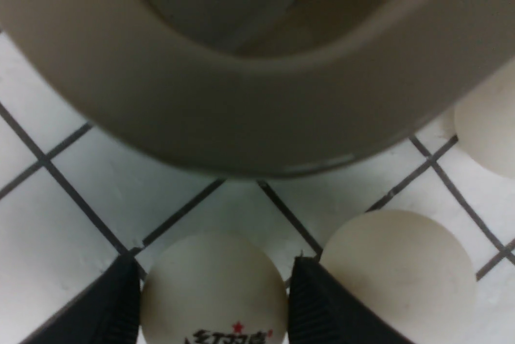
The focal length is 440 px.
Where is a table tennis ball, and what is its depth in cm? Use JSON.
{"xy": [213, 295], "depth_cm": 10.2}
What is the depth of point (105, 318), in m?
0.09
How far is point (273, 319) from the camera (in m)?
0.10
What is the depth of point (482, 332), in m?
0.14
